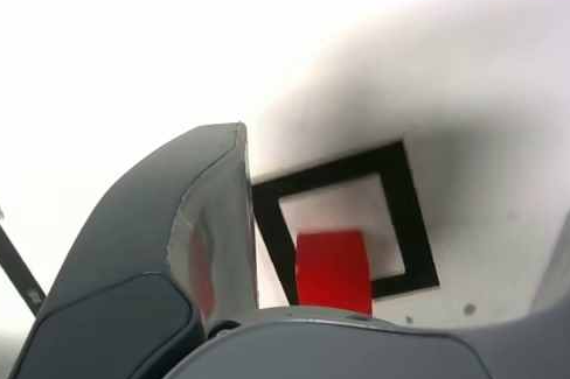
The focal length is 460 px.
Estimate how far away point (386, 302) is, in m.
0.300
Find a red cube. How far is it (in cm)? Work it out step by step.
Pixel: (334, 269)
Opposite edges: (295, 274), (369, 271)
Size in pixels = sqrt((369 - 295)^2 + (274 - 271)^2) = 74 px
Real size ≈ 4.0 cm
Distance = focal length * real size / size in pixels = 460 * 4.0 / 74 = 24.9 cm
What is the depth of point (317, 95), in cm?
25.1
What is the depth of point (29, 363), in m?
0.064
